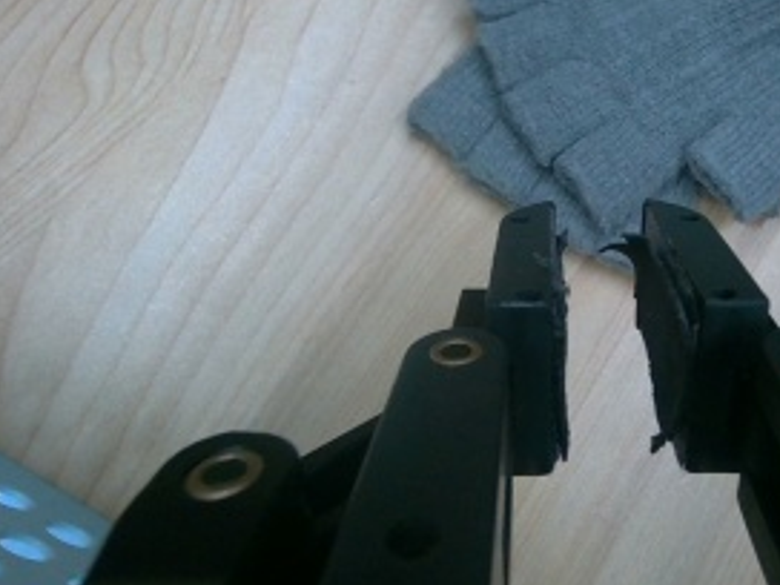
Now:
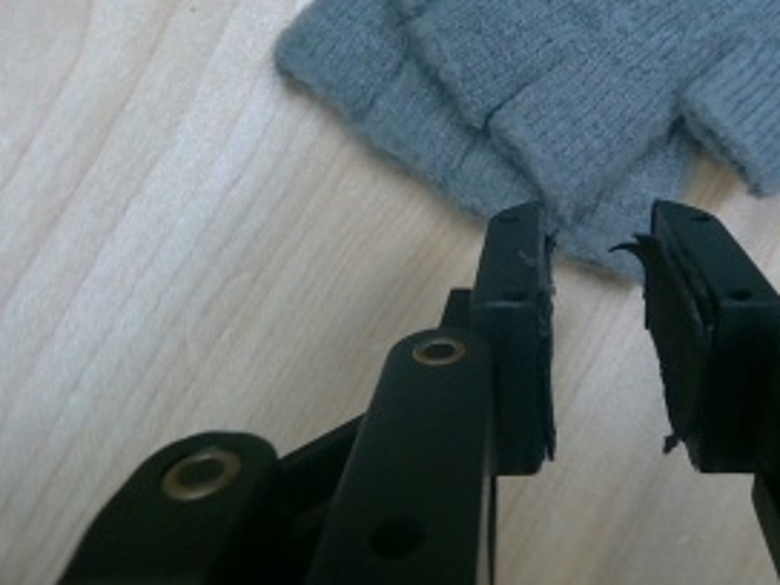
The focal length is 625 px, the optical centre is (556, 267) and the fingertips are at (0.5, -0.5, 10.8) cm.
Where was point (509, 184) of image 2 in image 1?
[565, 207]
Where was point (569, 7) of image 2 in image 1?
[610, 88]
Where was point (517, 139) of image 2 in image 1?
[573, 173]
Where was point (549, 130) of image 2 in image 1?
[595, 168]
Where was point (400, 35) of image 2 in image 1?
[493, 104]
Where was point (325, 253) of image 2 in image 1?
[430, 251]
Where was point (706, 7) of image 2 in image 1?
[704, 91]
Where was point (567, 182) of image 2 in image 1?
[606, 205]
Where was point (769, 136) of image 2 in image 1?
[749, 179]
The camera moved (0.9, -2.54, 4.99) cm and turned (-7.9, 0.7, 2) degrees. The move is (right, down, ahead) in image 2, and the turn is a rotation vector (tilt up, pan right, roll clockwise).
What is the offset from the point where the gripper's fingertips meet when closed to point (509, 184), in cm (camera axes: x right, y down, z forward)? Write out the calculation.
Match in image 1: (565, 207)
Lens distortion: small
Corrected for the turn = (565, 207) rotated by (7.9, -0.7, -2) degrees = (554, 118)
Shift in y = 118 - 184 = -66 px
Pixels from centre = 118 - 267 = -149 px
Depth = (focal length · move down - pixels from centre · move ahead) / shift = (625 · (-2.54) - (-149) · 4.99) / (-66) = (-1587.5 - (-743.51)) / (-66) = -843.99 / (-66) = 12.8 cm
Right of the camera = (x - centre x) · depth / focal length = (509 - 556) · 12.8 / 625 = -1.0 cm
Down from the camera = (y - centre y) · depth / focal length = (184 - 267) · 12.8 / 625 = -1.7 cm
From the fingertips = (right, down, depth) - fingertips = (-1.0, -1.7, 12.8) - (0.5, -0.5, 10.8) = (-1.5, -1.2, 2.0) cm
Would closing now pinch that exact spot? no
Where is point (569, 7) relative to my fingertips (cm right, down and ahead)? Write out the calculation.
Match in image 1: (610, 88)
Lens distortion: small
Corrected for the turn = (610, 88) rotated by (7.9, -0.7, -2) degrees = (597, -11)
Shift in x = 597 - 569 = 28 px
Pixels from centre = 597 - 556 = 41 px
Depth = (focal length · move right - pixels from centre · move ahead) / shift = (625 · 0.9 - 41 · 4.99) / 28 = (562.5 - 204.59) / 28 = 357.91 / 28 = 12.8 cm
Right of the camera = (x - centre x) · depth / focal length = (569 - 556) · 12.8 / 625 = 0.3 cm
Down from the camera = (y - centre y) · depth / focal length = (7 - 267) · 12.8 / 625 = -5.3 cm
From the fingertips = (right, down, depth) - fingertips = (0.3, -5.3, 12.8) - (0.5, -0.5, 10.8) = (-0.2, -4.8, 2.0) cm
Would closing now pinch that exact spot? no
